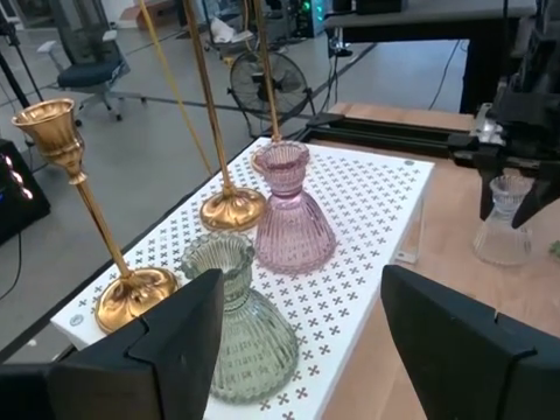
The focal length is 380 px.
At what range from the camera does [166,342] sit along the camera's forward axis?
0.063 meters

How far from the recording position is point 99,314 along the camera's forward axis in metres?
0.279

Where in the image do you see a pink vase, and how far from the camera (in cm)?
(291, 216), 28.7 cm

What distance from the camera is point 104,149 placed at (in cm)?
286.4

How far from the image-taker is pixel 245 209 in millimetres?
350

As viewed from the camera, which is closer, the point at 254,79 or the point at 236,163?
the point at 236,163

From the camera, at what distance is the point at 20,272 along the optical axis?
1.840 meters

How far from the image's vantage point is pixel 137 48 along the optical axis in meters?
4.926

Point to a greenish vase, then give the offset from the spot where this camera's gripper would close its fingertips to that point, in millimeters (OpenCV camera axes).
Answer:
(232, 315), offset (-32, 38, 98)

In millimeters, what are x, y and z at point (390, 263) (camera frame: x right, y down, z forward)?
(85, 41, 296)

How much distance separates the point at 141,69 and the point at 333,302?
4668 mm

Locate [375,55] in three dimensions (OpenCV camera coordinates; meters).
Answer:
(0.923, -1.508, 3.724)

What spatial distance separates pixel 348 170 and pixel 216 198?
143mm

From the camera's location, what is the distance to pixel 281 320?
237 mm

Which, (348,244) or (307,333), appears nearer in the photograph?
(307,333)

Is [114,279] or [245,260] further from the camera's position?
[114,279]

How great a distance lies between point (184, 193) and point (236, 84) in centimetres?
88.2

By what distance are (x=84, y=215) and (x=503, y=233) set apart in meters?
2.224

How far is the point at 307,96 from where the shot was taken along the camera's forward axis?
2.523 meters
